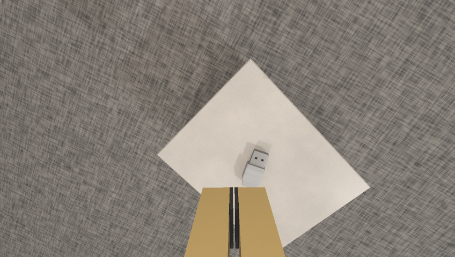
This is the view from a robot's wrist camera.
(1) Looking at this frame, should the TCP go left to align with the plug?
(A) Yes
(B) No
Solution: (B)
(2) how far forward must the claw go to be level with the box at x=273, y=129
(A) 1.4 centimetres
(B) 0.7 centimetres
(C) 6.2 centimetres
(D) 2.9 centimetres
Solution: (C)
(3) To get my fingers lined up with the box, which way and how far do I move sideways?
(A) right by 3.1 centimetres
(B) left by 3.1 centimetres
Solution: (A)
(4) what in-plane offset gets the end effector aligned with the surface at x=376, y=116 in the wrist cam view
(A) right by 16.2 centimetres and up by 2.1 centimetres
(B) left by 16.2 centimetres and down by 2.1 centimetres
(C) left by 16.2 centimetres and up by 2.1 centimetres
(D) right by 16.2 centimetres and down by 2.1 centimetres
Solution: (A)
(5) Relative distance to fingertips: is the surface at x=210, y=123 or the surface at x=177, y=98 closer?
(A) the surface at x=177, y=98
(B) the surface at x=210, y=123
Solution: (B)
(6) Would the gripper still be short of the surface at x=376, y=116 after advancing 22 centimetres in the direction it points?
(A) No
(B) Yes
Solution: (A)
(7) how far till the fingertips are even with the plug
(A) 5.5 centimetres
(B) 2.8 centimetres
Solution: (A)
